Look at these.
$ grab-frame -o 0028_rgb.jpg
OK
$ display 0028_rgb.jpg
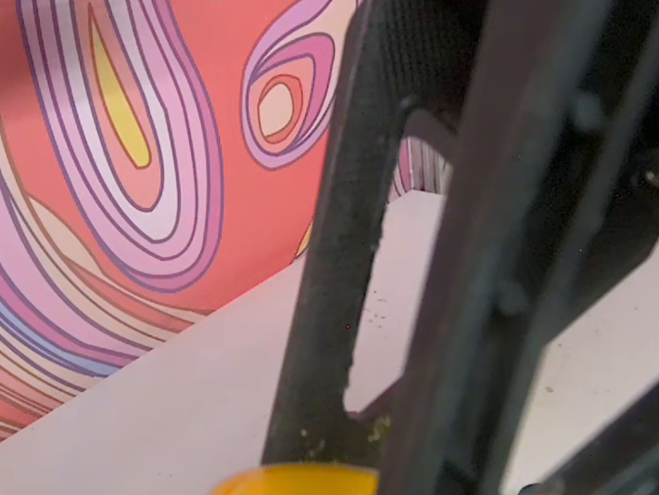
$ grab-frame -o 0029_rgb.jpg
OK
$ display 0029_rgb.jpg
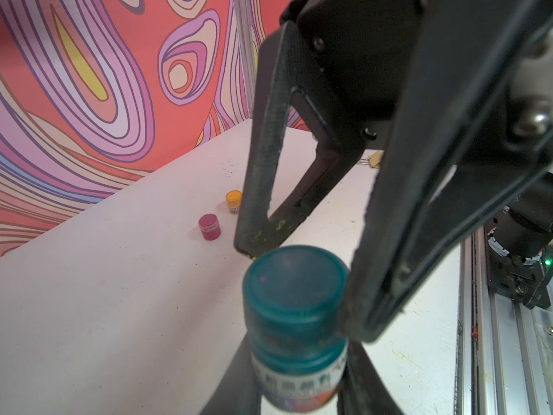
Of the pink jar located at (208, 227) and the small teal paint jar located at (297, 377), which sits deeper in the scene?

Farther: the pink jar

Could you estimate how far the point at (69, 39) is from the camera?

Depth: 46.0 centimeters.

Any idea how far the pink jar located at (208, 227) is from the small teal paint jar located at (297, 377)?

Estimated: 38.0 centimeters.

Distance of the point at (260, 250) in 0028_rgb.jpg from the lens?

It's about 78.9 centimeters away.

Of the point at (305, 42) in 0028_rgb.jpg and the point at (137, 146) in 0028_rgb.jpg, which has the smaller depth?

The point at (137, 146) in 0028_rgb.jpg is closer to the camera.

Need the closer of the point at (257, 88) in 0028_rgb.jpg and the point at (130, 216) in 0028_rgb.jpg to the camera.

Going with the point at (130, 216) in 0028_rgb.jpg.

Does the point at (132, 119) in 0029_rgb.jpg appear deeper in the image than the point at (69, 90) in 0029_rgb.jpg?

yes

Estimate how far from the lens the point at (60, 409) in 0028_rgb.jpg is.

Approximately 59.7 centimeters.

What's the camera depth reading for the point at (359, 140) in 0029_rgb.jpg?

The camera is 11.8 centimeters from the point at (359, 140) in 0029_rgb.jpg.

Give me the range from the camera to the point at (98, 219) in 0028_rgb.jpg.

I'd estimate 63.2 centimeters.

